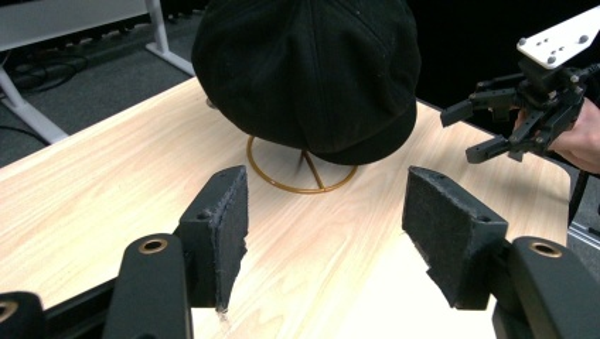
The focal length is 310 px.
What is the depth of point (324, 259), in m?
0.335
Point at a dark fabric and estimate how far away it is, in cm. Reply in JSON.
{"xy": [307, 64], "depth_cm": 23.7}
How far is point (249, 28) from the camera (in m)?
0.249
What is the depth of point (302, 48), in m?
0.235
